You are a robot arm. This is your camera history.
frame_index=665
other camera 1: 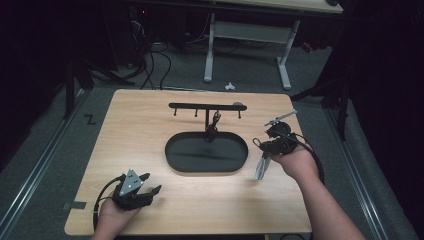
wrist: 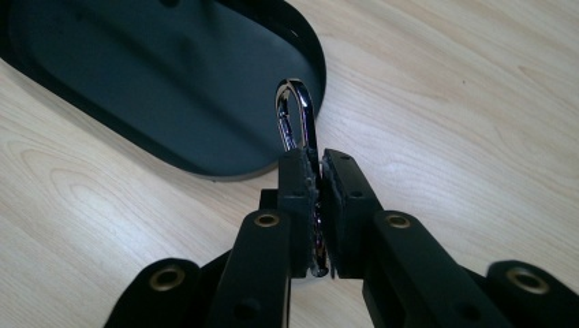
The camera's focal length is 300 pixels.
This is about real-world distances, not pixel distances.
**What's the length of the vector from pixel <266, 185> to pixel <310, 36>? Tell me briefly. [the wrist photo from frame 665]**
About 0.124 m.

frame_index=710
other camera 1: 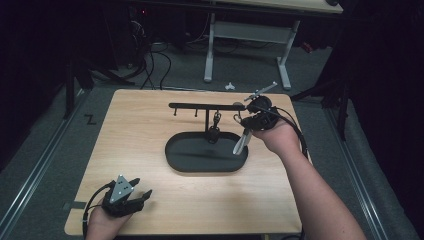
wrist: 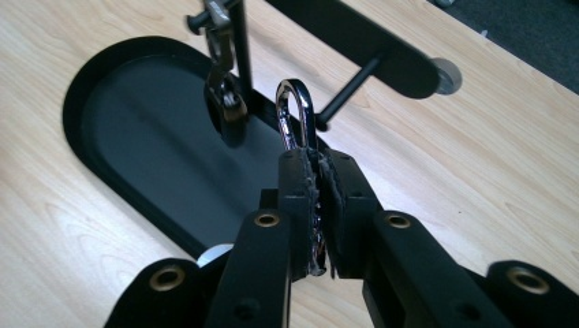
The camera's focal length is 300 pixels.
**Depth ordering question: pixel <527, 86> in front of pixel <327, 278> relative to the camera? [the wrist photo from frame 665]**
no

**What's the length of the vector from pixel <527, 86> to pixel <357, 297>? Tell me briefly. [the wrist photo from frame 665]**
My estimate is 0.229 m.

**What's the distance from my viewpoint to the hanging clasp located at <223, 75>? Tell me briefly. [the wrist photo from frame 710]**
Depth: 0.169 m.

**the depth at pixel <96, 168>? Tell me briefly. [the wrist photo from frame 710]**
It's about 0.285 m away.

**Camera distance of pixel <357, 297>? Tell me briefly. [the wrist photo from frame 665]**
I'd say 0.217 m.

